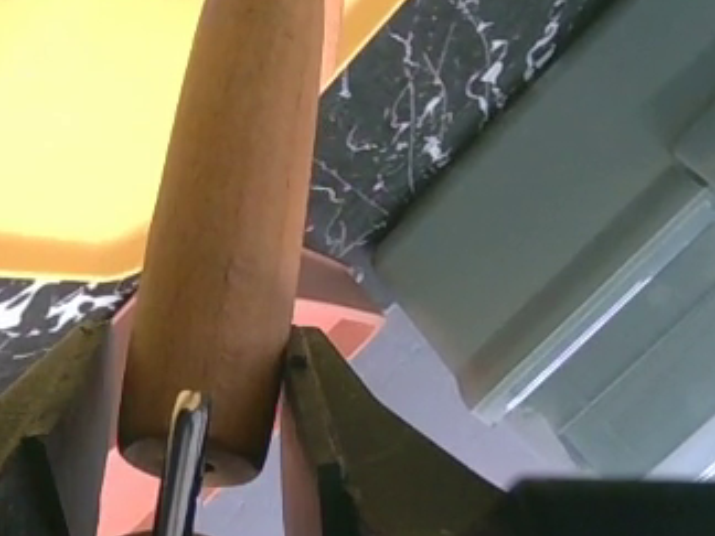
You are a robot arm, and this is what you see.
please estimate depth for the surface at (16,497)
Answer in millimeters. 78
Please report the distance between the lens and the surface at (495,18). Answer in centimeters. 43.0
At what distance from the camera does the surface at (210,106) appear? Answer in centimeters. 14.2
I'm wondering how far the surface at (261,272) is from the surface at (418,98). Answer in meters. 0.317
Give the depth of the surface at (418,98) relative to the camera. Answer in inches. 17.2
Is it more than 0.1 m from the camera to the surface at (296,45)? yes
